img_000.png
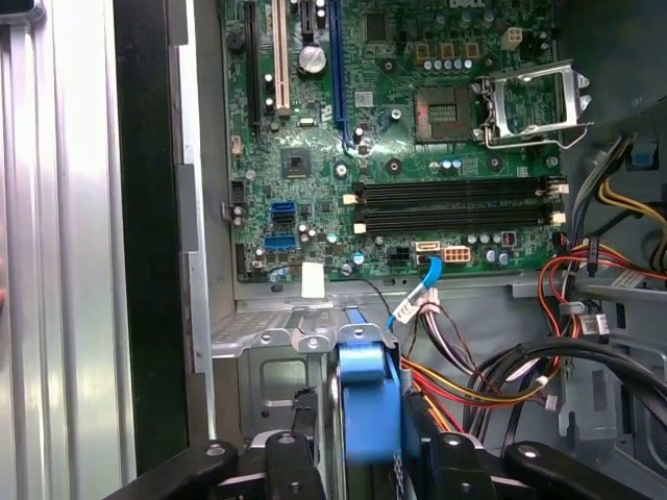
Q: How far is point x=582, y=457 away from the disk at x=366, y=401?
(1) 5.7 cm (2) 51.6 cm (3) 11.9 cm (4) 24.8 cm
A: (4)
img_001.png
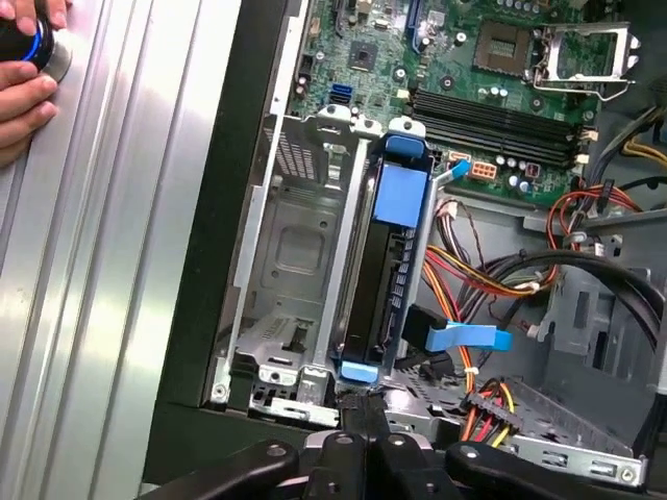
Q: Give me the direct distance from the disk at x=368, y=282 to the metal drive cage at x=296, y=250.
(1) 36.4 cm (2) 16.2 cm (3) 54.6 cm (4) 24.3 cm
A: (2)
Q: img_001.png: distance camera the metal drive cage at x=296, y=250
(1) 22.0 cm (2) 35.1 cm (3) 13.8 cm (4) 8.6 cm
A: (2)
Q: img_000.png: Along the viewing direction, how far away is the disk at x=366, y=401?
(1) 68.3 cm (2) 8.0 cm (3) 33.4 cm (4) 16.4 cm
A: (4)
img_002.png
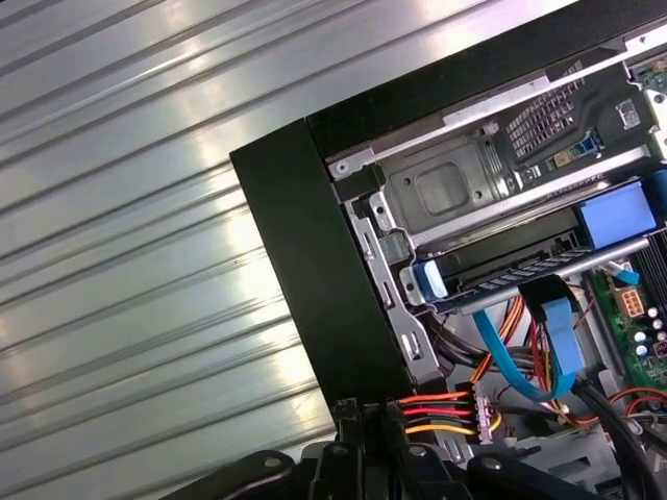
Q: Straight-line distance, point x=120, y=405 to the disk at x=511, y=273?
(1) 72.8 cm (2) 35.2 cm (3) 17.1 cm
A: (2)
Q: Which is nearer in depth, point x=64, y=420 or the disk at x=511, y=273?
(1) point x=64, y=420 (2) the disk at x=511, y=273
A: (2)
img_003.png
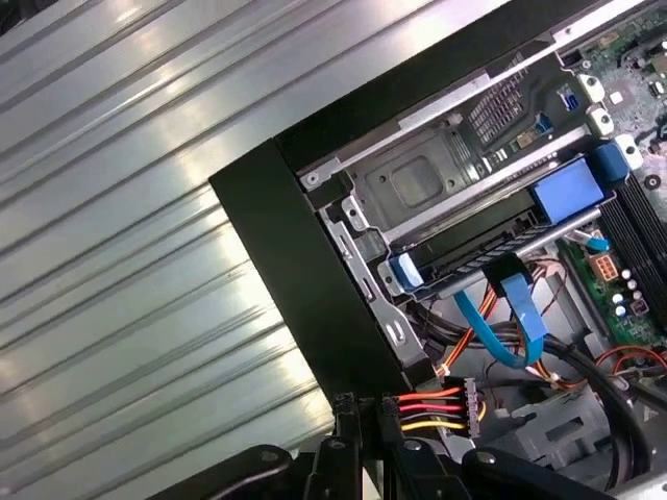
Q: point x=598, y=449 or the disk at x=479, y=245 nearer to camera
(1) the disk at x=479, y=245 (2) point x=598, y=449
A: (1)
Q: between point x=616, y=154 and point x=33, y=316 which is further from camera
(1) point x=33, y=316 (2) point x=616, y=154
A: (1)
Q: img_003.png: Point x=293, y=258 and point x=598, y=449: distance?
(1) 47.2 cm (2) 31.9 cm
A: (2)
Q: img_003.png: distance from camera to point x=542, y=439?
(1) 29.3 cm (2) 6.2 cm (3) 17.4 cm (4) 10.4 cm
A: (1)
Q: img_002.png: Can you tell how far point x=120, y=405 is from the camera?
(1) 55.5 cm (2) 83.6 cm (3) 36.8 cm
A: (3)
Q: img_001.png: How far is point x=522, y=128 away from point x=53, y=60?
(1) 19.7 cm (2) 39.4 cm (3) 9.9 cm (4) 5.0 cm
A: (2)
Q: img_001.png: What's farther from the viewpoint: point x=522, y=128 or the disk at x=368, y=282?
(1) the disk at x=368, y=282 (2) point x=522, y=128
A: (2)
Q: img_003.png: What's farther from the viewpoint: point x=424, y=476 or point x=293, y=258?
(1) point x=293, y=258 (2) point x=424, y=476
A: (1)
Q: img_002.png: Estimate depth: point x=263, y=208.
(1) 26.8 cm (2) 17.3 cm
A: (2)
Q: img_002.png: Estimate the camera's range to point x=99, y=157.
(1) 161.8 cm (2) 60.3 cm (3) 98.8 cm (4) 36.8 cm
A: (4)
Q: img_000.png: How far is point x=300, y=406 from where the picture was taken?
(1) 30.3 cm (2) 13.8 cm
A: (2)
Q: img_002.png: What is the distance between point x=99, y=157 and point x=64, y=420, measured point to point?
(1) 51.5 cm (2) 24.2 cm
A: (2)
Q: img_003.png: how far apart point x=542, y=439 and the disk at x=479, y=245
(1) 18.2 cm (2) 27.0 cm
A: (1)
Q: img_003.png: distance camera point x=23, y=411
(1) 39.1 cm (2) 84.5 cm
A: (1)
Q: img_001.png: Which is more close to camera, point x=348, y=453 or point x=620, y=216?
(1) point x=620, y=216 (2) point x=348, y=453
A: (2)
